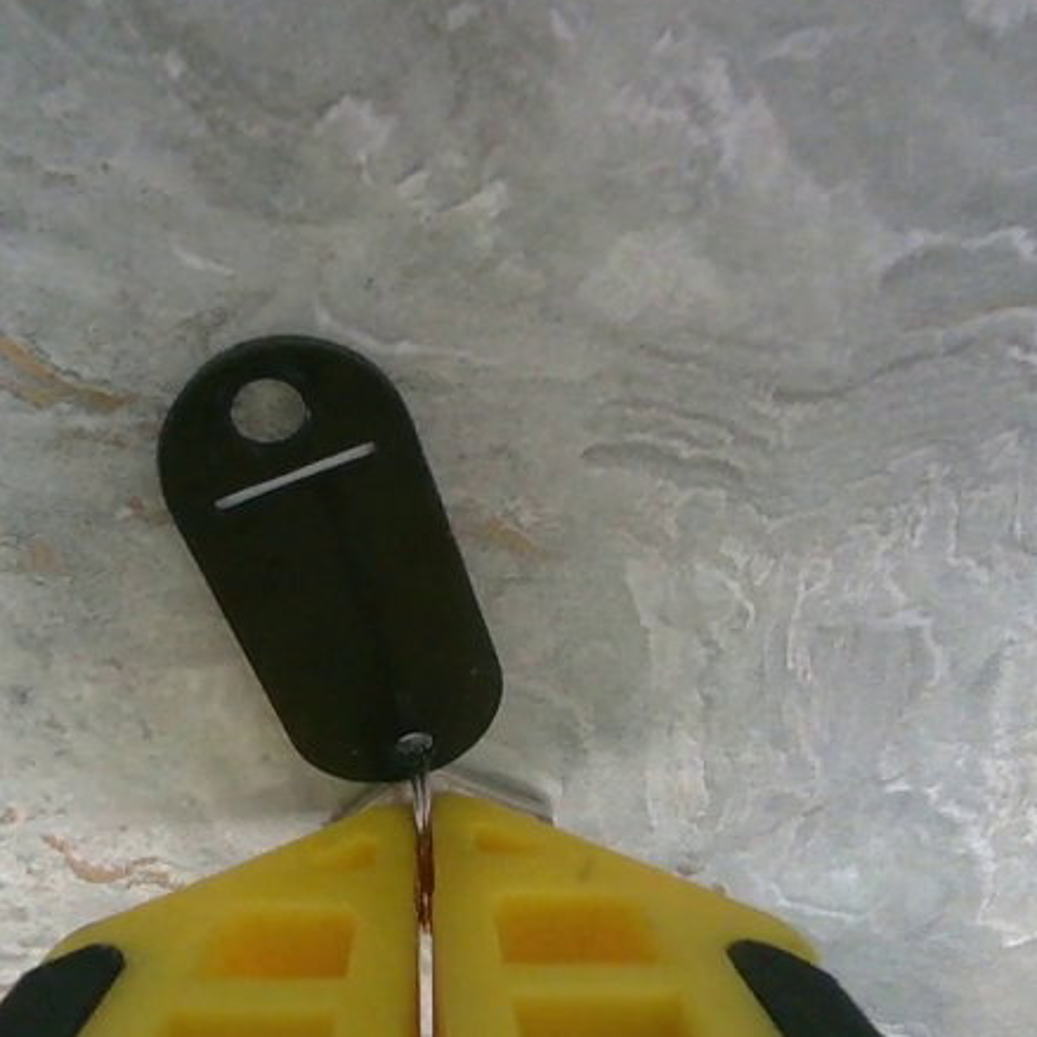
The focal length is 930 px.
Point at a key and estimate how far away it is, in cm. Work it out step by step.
Location: (329, 553)
Endpoints: (217, 601), (447, 515)
Apparent size = sqrt((447 - 217)**2 + (601 - 515)**2) = 246 px
Actual size ~ 2.2 cm
Depth = focal length * actual size / apparent size = 930 * 2.2 / 246 = 8.3 cm
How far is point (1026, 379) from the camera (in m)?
0.09
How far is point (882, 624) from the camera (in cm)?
10.3
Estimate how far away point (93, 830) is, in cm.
9.5
